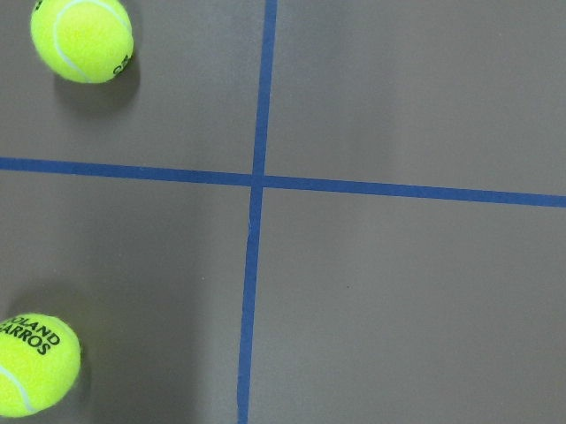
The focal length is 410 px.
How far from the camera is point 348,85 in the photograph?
14.17 inches

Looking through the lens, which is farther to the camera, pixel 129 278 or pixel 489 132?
pixel 489 132

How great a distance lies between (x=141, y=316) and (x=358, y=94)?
0.266 m

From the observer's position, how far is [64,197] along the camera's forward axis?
33.9 cm

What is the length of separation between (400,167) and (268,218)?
0.124m

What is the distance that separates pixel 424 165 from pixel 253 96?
162 millimetres

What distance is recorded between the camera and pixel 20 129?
33.9 centimetres

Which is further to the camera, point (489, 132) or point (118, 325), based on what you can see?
point (489, 132)

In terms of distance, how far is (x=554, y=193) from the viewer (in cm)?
36.8

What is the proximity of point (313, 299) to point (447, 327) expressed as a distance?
0.119 meters

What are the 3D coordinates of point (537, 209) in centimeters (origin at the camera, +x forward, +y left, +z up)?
(36.6, -22.8, 0.1)

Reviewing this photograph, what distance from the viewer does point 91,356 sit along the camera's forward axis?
1.094ft

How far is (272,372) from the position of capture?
34.2 cm

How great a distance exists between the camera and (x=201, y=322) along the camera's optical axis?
340 mm

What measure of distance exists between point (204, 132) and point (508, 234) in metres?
0.282

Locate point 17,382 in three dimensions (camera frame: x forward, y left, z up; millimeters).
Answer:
(268, 175, -114)

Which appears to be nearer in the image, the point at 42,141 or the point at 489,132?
the point at 42,141

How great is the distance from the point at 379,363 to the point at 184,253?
0.627ft

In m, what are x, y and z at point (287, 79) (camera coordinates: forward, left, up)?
(0.356, -0.004, 0.114)

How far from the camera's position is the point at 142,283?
0.339 metres

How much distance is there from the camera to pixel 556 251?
1.197ft
